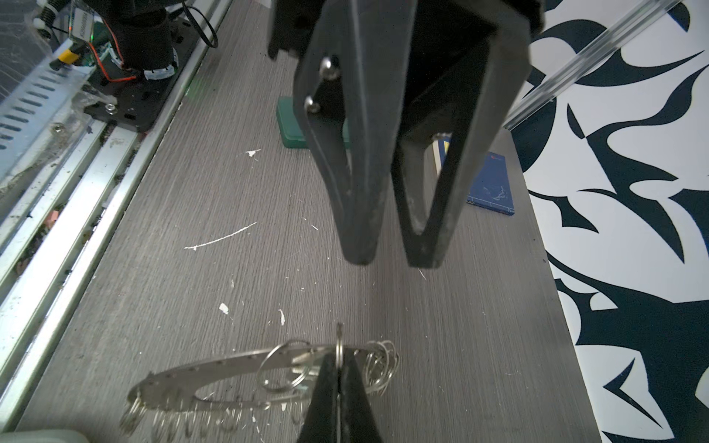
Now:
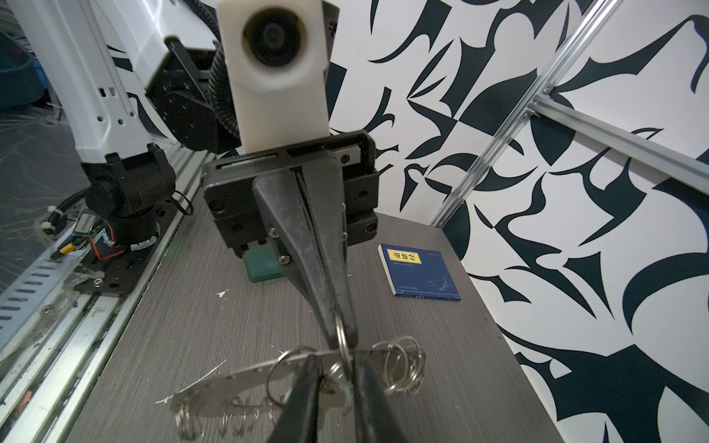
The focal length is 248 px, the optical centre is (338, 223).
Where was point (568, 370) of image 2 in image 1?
[614, 306]
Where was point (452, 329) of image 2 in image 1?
[496, 242]
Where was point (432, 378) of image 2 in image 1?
[465, 284]
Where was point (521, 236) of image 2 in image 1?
[622, 152]
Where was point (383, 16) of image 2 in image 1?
out of view
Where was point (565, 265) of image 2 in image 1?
[673, 196]
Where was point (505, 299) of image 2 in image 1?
[565, 224]
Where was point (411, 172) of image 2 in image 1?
hidden
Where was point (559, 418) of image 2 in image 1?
[581, 343]
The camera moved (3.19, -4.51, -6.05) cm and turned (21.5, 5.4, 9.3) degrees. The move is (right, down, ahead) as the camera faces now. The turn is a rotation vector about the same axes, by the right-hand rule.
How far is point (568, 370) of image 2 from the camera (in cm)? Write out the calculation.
In image 1: (614, 306)
Lens distortion: small, but non-square pixels can throw off triangulation
Depth: about 47.6 cm
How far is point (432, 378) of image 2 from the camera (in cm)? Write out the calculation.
In image 1: (465, 284)
Lens distortion: small, but non-square pixels can throw off triangulation
Depth: about 42.4 cm
